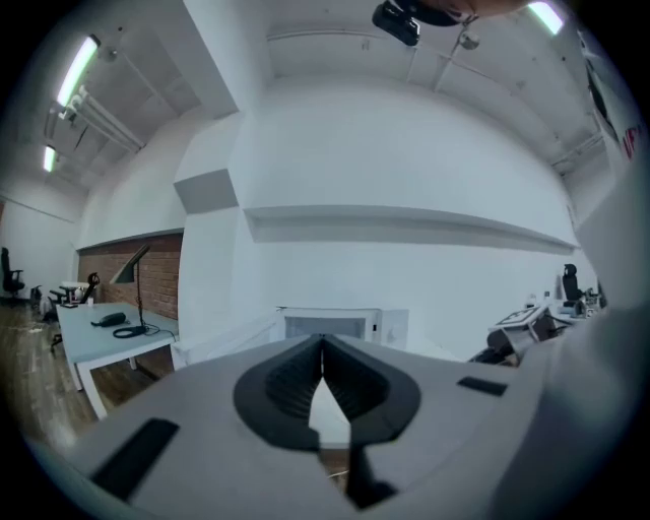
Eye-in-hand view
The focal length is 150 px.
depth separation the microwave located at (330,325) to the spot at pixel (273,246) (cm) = 36.3
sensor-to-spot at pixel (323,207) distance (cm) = 76.2
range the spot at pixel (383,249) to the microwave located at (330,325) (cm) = 54.9
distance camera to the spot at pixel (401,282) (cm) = 81.9
